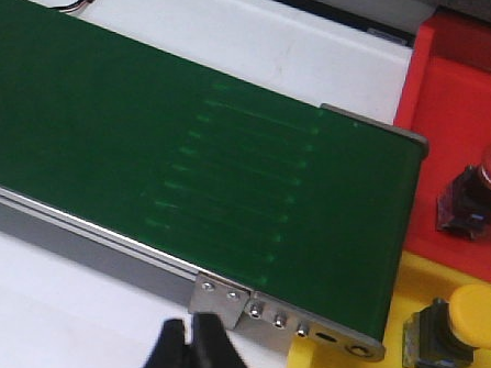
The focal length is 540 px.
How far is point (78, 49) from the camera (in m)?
0.39
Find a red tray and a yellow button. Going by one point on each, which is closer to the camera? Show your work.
Red tray: at (472, 89), depth ≈ 49.7 cm
Yellow button: at (482, 318), depth ≈ 30.9 cm
Comparison: 30.9 < 49.7
Answer: yellow button
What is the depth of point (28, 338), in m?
0.36
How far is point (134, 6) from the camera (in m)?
0.51
